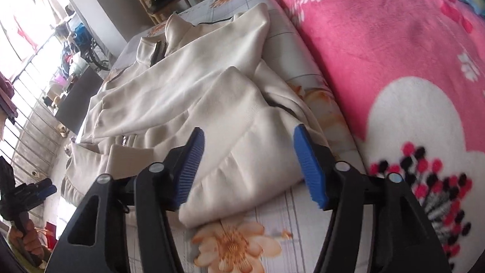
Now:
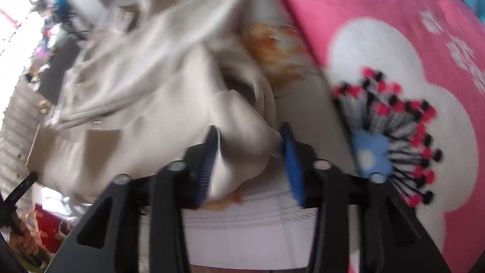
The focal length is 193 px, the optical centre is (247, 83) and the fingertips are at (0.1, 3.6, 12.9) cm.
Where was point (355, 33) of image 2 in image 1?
[395, 99]
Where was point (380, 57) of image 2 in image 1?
[421, 128]
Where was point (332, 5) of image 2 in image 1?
[367, 60]
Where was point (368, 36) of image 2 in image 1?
[409, 102]
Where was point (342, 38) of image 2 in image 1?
[382, 106]
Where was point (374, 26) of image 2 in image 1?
[415, 88]
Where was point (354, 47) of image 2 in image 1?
[394, 117]
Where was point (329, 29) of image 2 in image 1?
[366, 93]
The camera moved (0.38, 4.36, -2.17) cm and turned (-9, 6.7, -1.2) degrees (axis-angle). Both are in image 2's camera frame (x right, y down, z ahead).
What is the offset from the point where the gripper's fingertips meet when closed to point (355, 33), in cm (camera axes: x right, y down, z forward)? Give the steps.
In image 1: (395, 99)
Lens distortion: too large to triangulate
Depth ≈ 16.4 cm
Right of the camera ≈ 10.6 cm
Down from the camera ≈ -4.9 cm
From the fingertips = (right, down, depth) - fingertips = (10.6, -4.9, 16.4) - (0.1, 3.6, 12.9) = (10.5, -8.5, 3.5) cm
Would the fingertips close on that exact spot? no
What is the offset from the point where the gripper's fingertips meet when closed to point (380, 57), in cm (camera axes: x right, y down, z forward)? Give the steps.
In image 1: (421, 128)
Lens distortion: too large to triangulate
Depth ≈ 14.0 cm
Right of the camera ≈ 11.7 cm
Down from the camera ≈ -2.3 cm
From the fingertips = (right, down, depth) - fingertips = (11.7, -2.3, 14.0) - (0.1, 3.6, 12.9) = (11.6, -5.9, 1.1) cm
Would the fingertips close on that exact spot? no
